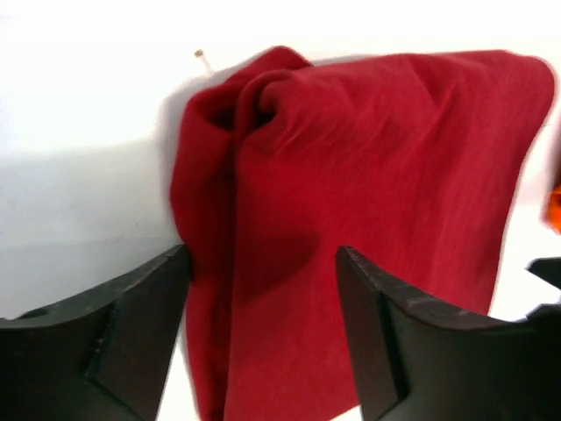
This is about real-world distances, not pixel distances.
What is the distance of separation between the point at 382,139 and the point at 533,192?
0.986ft

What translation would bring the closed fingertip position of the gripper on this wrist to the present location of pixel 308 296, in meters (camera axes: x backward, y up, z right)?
(-0.016, -0.023, 0.022)

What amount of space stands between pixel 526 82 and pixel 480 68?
57mm

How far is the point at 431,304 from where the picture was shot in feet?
0.27

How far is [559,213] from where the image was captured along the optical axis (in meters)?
0.39

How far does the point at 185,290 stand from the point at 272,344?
0.05 metres

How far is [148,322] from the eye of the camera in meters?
0.10

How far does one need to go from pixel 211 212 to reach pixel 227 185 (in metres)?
0.01

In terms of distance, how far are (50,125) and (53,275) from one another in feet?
0.17

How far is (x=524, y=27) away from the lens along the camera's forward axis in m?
0.24

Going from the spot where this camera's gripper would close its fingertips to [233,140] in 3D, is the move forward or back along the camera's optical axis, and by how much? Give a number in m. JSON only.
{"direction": "back", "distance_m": 0.025}

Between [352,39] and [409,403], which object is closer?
[409,403]

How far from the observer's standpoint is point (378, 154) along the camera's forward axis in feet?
0.53

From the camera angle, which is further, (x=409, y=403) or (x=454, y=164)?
(x=454, y=164)

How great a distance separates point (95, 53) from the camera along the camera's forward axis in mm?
109

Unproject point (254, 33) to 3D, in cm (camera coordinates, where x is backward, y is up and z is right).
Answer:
(-13.6, 7.2, -0.8)

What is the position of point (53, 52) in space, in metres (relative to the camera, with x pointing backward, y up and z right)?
(-0.103, 0.049, -0.067)

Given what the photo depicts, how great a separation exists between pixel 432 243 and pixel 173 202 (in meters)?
0.16

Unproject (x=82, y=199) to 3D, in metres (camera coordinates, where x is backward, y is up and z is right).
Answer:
(-0.121, 0.005, -0.068)

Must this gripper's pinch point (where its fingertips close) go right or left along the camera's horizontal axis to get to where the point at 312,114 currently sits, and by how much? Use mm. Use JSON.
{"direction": "right", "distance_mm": 19}

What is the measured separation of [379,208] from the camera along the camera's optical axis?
18.0cm

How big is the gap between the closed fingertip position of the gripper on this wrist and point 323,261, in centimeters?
3.4

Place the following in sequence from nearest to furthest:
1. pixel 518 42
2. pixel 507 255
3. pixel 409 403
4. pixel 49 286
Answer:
pixel 409 403 < pixel 49 286 < pixel 518 42 < pixel 507 255

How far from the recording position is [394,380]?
75 mm

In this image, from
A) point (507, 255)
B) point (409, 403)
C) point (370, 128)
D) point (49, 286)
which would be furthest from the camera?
point (507, 255)

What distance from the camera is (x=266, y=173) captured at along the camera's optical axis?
13.0 centimetres

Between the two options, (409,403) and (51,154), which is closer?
(409,403)
